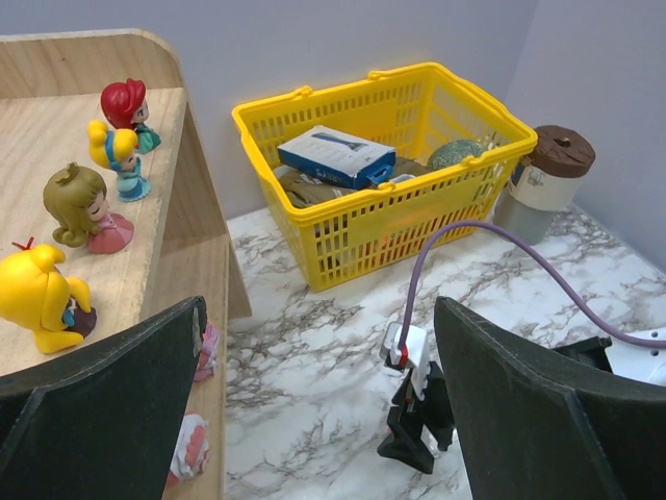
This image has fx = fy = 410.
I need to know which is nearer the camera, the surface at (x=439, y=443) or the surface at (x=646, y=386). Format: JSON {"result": "surface at (x=646, y=386)"}
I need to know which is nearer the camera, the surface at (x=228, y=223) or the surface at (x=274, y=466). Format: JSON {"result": "surface at (x=274, y=466)"}
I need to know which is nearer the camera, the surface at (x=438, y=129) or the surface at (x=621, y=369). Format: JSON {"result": "surface at (x=621, y=369)"}
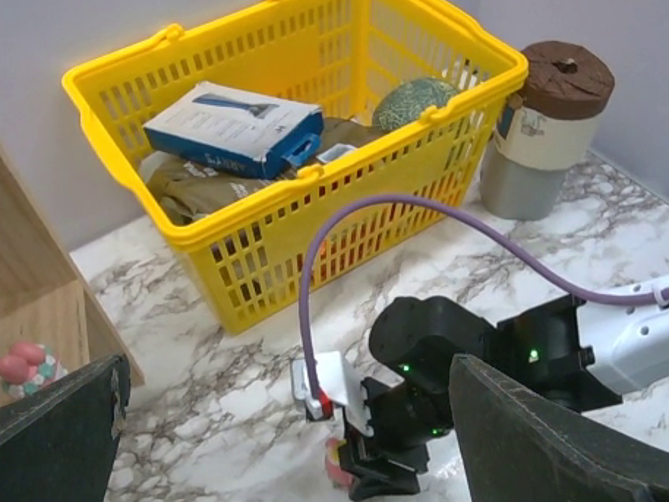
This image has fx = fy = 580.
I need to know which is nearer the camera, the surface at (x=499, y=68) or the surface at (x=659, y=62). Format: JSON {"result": "surface at (x=499, y=68)"}
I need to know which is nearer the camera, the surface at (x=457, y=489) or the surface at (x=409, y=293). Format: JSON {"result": "surface at (x=457, y=489)"}
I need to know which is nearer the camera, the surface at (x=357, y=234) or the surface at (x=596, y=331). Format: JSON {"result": "surface at (x=596, y=331)"}
